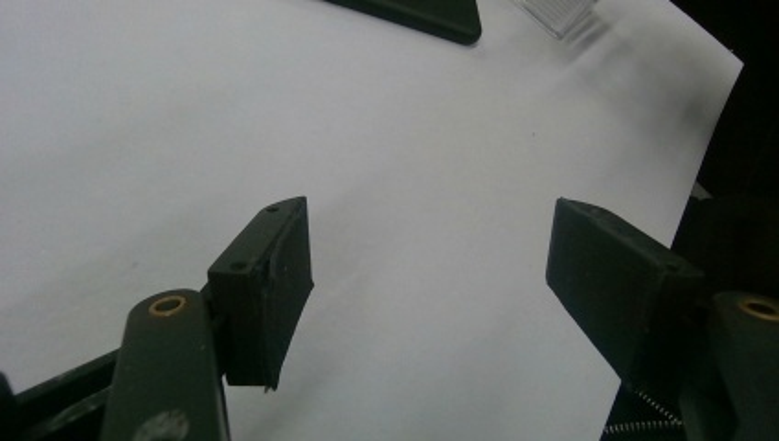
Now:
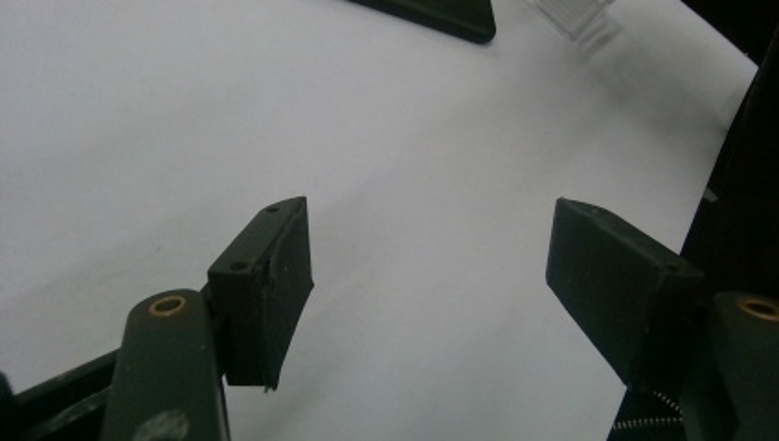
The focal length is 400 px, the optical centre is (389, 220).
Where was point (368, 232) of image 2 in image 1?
[353, 238]
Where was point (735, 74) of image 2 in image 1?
[722, 71]
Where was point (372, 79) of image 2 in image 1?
[356, 82]
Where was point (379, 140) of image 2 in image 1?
[364, 144]
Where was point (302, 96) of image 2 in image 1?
[284, 100]
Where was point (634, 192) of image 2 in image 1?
[623, 191]
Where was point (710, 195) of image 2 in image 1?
[700, 194]
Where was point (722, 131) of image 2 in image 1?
[709, 129]
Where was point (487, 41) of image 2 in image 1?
[473, 42]
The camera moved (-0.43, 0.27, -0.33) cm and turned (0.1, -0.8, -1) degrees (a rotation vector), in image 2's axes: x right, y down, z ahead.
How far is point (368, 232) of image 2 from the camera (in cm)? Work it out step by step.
Same point in image 1: (353, 238)
Lens distortion: small
Corrected for the turn = (353, 238) rotated by (-0.1, 0.8, 1) degrees = (358, 238)
Shift in x = 358 − 368 = -10 px
Pixels from centre = 358 − 389 = -31 px
Depth = (focal length × move right − pixels from centre × move ahead) ÷ shift = (400 × (-0.43) − (-31) × (-0.33)) ÷ (-10) = (-172 − 10.23) ÷ (-10) = -182.23 ÷ (-10) = 18.2 cm
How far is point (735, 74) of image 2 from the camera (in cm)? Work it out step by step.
Same point in image 1: (722, 71)
Lens distortion: small
Corrected for the turn = (722, 71) rotated by (-0.1, 0.8, 1) degrees = (734, 76)
Shift in y = 76 − 74 = 2 px, too small to triangulate
Depth by eye ≈ 41.2 cm
